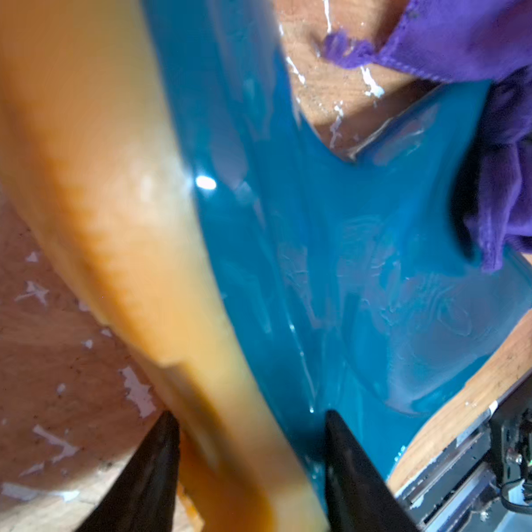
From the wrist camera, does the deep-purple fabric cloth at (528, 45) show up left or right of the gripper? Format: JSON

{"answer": "right"}

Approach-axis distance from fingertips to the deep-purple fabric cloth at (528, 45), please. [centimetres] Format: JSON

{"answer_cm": 10.4}

